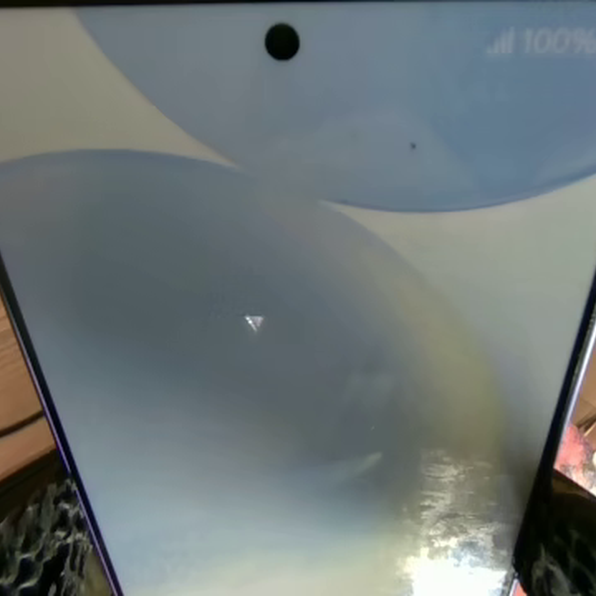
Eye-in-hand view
wrist cam up-down from the gripper axis to the phone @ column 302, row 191 (inches; use signs: + is down) = -2.2
sensor-to-phone distance (inches) = 2.5
